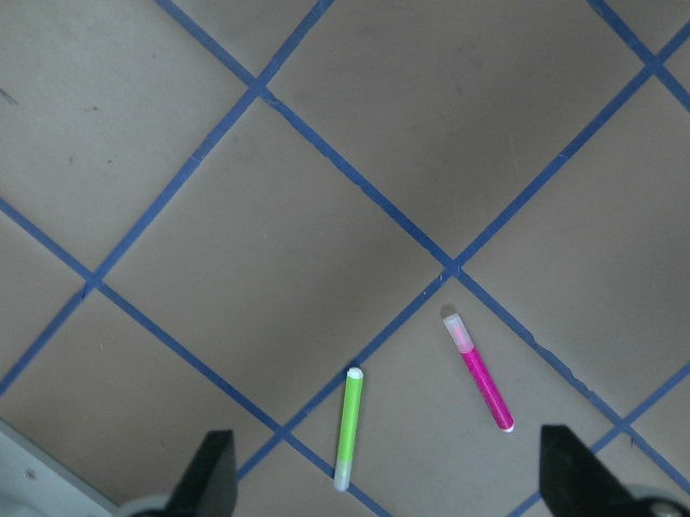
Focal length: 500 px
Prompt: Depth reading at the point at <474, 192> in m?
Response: 0.448m

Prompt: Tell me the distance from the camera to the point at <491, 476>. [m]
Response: 0.515m

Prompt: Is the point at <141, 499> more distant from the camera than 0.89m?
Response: no

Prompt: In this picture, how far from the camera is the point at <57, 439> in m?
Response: 0.519m

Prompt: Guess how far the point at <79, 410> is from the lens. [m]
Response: 0.511m

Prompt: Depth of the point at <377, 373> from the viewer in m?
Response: 0.492m

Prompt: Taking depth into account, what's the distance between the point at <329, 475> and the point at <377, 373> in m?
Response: 0.126m

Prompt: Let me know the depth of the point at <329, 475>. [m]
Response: 0.519m

